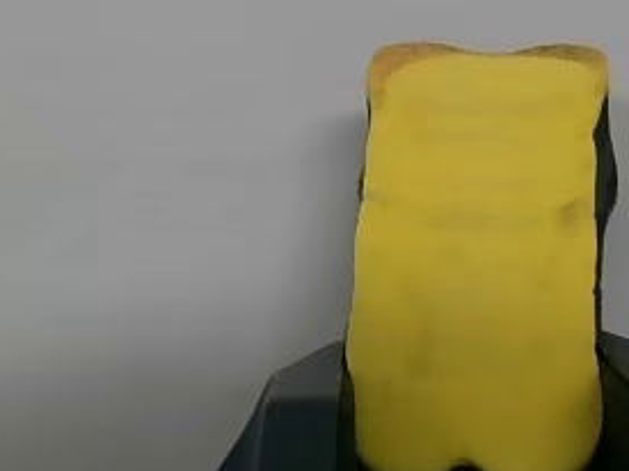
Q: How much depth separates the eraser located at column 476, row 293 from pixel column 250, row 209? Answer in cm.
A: 3.7 centimetres
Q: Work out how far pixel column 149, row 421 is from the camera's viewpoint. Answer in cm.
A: 11.1 centimetres
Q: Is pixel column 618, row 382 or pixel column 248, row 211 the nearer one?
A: pixel column 618, row 382
